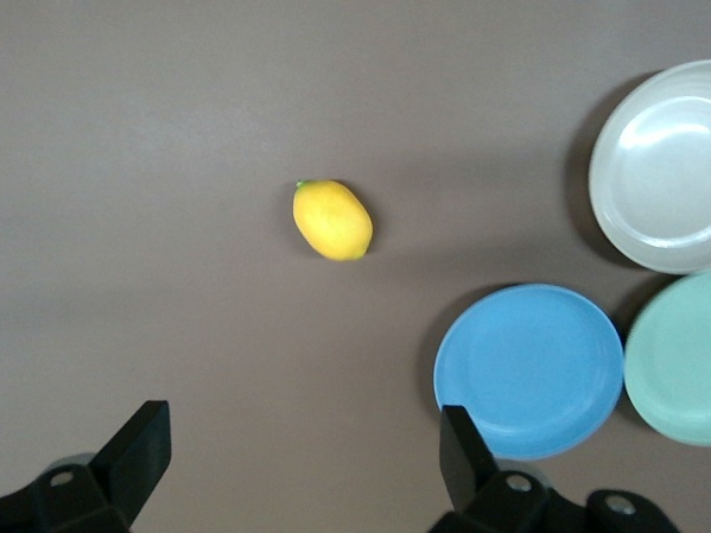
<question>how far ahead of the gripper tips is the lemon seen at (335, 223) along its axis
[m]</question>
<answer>0.259 meters</answer>
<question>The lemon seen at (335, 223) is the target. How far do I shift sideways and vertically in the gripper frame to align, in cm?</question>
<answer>right: 1.0 centimeters and up: 6.6 centimeters</answer>
